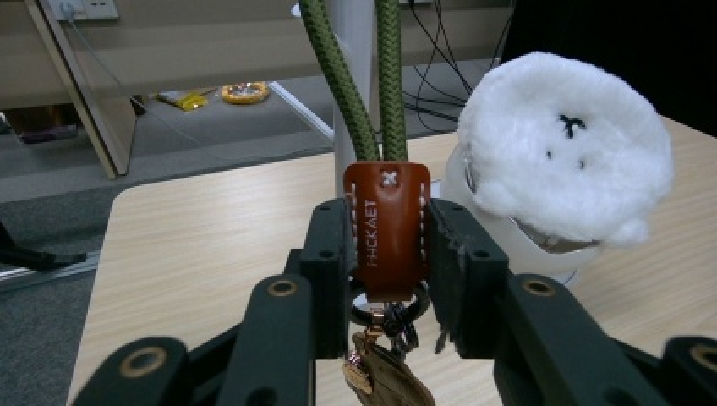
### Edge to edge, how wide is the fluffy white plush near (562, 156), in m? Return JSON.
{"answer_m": 0.148}

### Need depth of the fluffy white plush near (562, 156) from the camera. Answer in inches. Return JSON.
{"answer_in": 10.1}

